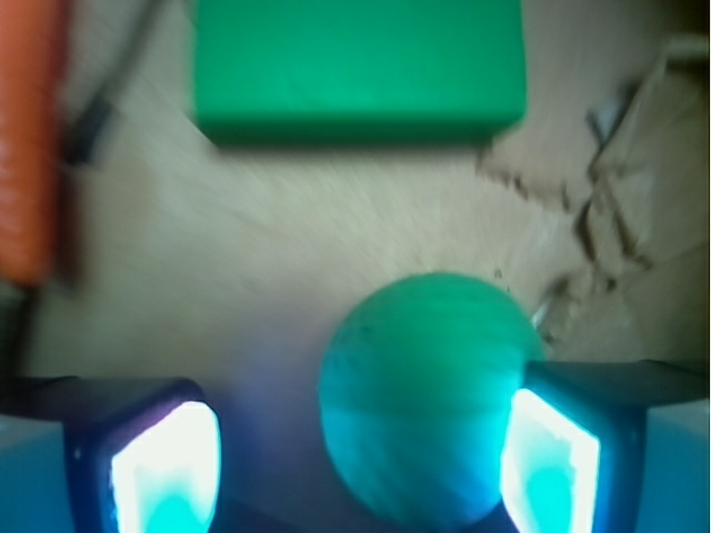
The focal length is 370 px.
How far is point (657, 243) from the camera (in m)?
0.076
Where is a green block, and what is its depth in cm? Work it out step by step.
Location: (292, 71)
Endpoints: (194, 71), (524, 71)
Size in pixels = 524 − 194 = 330 px
True size ≈ 5.9 cm
Depth = focal length × true size / size in pixels = 370 × 5.9 / 330 = 6.6 cm
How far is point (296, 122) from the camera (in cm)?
6.6
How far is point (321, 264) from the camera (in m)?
0.076
